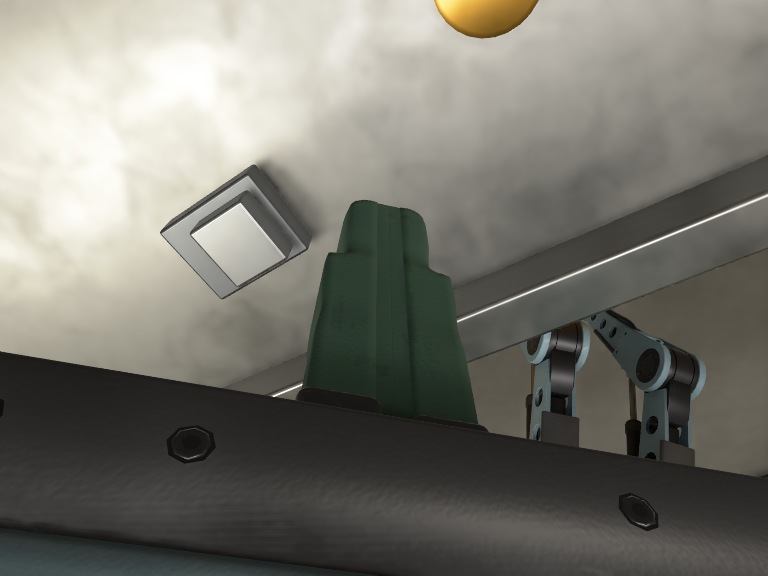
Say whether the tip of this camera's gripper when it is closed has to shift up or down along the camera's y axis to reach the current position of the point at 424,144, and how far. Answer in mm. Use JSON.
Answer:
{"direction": "up", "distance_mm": 99}

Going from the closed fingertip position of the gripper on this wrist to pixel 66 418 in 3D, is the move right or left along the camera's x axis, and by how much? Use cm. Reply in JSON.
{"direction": "left", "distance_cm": 3.1}

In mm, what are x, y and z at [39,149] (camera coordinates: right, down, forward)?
(-285, -115, 467)

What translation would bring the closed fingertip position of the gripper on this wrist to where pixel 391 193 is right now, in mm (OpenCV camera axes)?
(7, -64, 314)

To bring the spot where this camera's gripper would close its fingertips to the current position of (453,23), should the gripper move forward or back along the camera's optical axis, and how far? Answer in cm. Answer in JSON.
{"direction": "forward", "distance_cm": 23.7}

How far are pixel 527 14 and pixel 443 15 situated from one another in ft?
0.187

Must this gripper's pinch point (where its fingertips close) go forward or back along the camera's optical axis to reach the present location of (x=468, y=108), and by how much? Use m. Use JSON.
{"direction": "forward", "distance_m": 0.274}

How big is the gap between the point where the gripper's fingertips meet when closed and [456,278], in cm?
35.9

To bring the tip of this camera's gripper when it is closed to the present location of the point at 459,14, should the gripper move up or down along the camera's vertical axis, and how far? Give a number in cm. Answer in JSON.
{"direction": "up", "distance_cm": 17.3}

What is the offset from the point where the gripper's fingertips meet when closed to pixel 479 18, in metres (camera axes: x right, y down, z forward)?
(0.067, -0.171, 0.234)

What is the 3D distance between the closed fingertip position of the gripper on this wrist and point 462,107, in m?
0.306

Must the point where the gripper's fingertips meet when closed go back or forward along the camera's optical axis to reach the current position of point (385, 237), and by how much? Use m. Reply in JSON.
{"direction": "back", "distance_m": 0.021}

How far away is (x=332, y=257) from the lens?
118 mm

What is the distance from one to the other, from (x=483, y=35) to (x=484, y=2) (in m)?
0.021

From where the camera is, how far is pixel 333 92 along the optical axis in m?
0.426

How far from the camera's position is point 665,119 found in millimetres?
420

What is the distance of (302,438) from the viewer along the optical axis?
0.203 feet

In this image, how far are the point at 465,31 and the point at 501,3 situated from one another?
29 mm

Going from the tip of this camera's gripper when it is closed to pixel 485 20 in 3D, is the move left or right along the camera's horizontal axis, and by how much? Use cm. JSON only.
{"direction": "right", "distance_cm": 7.1}

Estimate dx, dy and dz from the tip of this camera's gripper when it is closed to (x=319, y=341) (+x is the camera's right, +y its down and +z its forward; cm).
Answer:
(-1.0, 2.3, -5.7)
